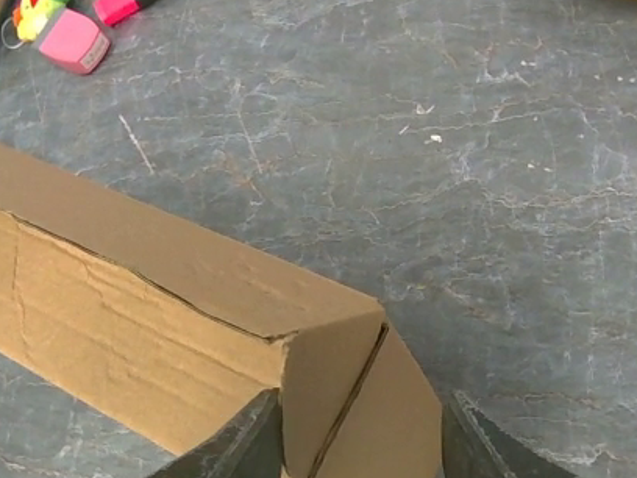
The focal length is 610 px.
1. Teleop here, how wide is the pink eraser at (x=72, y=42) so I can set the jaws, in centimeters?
About 5.4 centimeters across.
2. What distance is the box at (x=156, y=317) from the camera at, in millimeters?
Somewhere near 173 millimeters.
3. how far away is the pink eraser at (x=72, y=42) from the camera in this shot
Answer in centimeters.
About 48.0 centimeters from the camera.
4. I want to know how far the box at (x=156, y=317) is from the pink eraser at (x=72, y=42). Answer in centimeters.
About 41.6 centimeters, straight-line.
